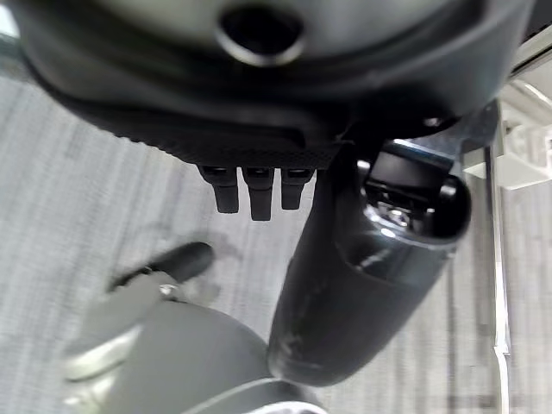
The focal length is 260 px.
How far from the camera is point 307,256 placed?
7.0cm

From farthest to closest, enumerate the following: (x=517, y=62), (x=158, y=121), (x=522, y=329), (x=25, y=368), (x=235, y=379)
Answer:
(x=522, y=329), (x=517, y=62), (x=25, y=368), (x=235, y=379), (x=158, y=121)

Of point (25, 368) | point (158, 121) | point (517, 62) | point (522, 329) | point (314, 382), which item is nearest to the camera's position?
point (158, 121)

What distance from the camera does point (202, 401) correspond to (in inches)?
6.45

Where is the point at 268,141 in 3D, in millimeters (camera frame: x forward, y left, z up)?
(65, 5, 19)

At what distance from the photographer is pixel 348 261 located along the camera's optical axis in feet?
0.197

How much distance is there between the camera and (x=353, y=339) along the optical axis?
7.0 cm

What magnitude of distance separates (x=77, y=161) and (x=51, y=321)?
300mm

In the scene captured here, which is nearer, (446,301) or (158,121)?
(158,121)

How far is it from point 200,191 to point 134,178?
0.132m

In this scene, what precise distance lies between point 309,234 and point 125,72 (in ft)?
0.173

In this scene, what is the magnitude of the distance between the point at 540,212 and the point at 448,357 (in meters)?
0.757

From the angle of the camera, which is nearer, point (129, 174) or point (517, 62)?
point (129, 174)

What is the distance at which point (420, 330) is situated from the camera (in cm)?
75.9

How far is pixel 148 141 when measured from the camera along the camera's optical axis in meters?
0.066

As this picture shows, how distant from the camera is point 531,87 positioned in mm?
814

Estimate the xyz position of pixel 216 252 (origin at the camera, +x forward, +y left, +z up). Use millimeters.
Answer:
(587, 165, -77)

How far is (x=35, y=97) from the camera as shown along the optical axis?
0.502m

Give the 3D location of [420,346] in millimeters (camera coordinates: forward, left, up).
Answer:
(752, -372, -366)

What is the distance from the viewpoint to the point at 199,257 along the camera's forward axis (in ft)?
1.819

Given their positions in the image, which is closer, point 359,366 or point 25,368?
point 359,366

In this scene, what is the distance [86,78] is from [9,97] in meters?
0.693

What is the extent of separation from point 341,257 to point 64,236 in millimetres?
614
